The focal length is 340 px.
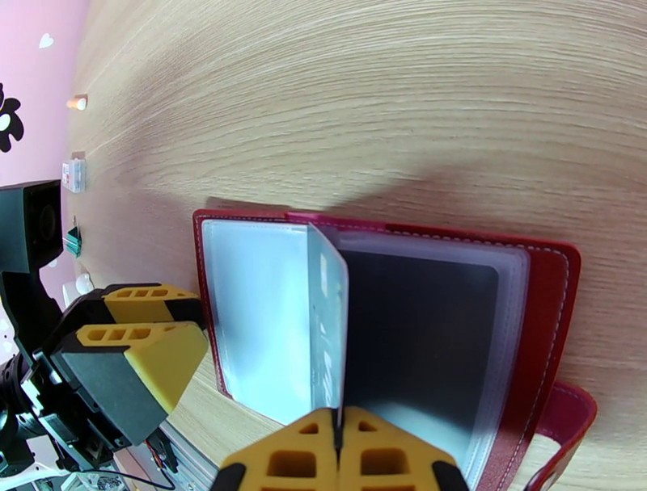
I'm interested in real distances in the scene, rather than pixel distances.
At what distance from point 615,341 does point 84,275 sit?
1.712 feet

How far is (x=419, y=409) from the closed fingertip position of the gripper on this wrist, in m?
0.026

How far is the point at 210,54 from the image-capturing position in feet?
0.461

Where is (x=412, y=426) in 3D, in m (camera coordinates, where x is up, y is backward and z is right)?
(-0.057, -0.099, 0.026)

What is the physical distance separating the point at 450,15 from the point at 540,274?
0.077 m

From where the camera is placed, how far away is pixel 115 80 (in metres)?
0.230

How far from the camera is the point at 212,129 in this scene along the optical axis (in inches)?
5.80

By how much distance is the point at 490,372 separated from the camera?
83 mm

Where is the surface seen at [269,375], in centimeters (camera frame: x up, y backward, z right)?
(-5.4, -14.1, -2.8)

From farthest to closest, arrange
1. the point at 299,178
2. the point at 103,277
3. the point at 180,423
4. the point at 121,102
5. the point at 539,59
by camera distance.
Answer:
the point at 103,277 → the point at 180,423 → the point at 121,102 → the point at 299,178 → the point at 539,59

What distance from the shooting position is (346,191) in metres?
0.111

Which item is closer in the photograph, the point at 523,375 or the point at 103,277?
the point at 523,375

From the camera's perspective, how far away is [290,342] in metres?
0.129

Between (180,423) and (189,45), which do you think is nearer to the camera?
(189,45)

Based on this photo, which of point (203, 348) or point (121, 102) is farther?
point (121, 102)

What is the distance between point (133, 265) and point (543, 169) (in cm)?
27.6

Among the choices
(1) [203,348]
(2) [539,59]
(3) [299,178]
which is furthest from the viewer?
(1) [203,348]

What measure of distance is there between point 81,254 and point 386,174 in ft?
1.603

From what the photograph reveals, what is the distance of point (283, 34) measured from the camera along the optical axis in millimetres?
113

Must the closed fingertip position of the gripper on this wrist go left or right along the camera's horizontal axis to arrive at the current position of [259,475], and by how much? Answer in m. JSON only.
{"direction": "left", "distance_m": 0.018}

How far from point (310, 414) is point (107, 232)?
0.296 metres

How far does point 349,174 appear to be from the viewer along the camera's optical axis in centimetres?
10.9

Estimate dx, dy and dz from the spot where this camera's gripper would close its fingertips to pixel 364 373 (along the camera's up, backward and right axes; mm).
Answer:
(10, -17, 7)

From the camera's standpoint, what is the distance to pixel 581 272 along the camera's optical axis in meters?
0.071

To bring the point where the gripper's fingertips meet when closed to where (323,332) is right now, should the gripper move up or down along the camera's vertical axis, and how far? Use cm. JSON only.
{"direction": "up", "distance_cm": 2.5}

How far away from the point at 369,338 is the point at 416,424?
34 mm

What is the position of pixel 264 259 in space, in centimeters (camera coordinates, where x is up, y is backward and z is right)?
(-0.2, -12.9, -2.7)
